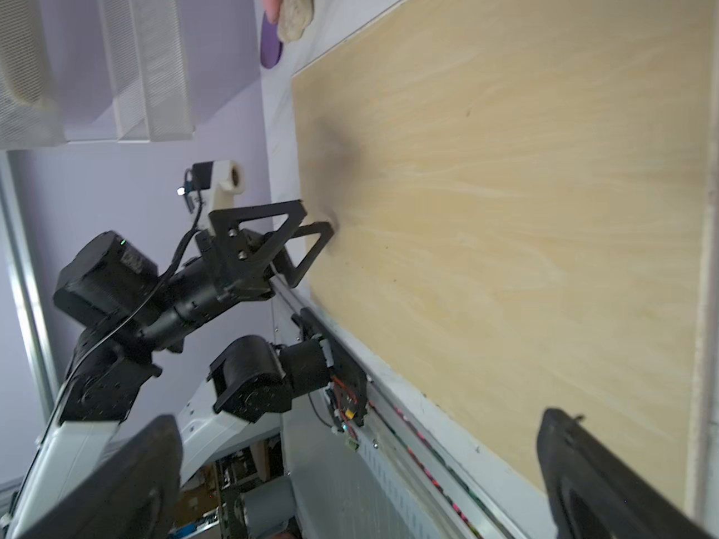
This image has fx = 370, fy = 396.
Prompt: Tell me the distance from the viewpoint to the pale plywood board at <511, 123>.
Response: Approximately 0.220 m.

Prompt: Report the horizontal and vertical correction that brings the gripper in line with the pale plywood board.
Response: 0.090 m to the right; 0.036 m up.

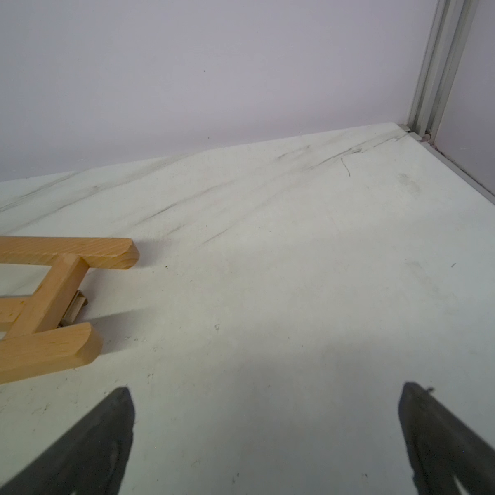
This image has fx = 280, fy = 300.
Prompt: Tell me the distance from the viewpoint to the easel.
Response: Approximately 0.152 m.

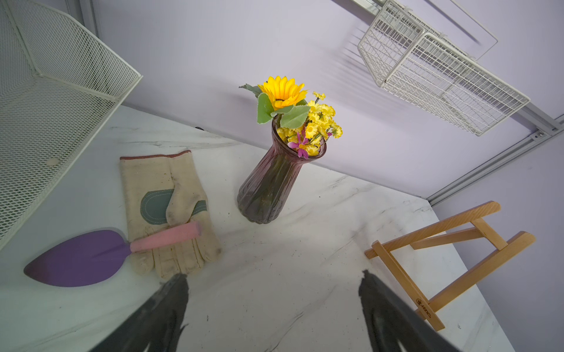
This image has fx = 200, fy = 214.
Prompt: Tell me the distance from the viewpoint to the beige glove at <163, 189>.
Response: Approximately 0.385 m.

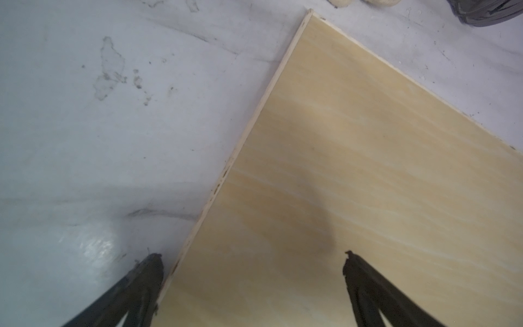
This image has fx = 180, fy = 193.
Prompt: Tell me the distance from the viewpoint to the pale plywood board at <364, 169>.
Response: Approximately 0.128 m.

